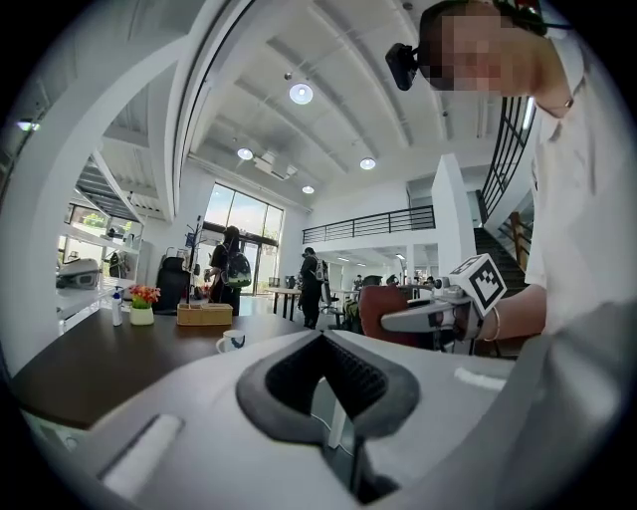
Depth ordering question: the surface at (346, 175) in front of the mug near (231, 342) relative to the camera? Nope.
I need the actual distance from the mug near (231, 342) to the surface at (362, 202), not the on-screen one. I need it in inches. 241.4 inches.
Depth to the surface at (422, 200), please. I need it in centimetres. 433.0 centimetres.
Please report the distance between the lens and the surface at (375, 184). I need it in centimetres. 536.8 centimetres.
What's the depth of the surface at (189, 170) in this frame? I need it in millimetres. 4157 millimetres.
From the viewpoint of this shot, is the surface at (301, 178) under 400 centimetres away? Nope.
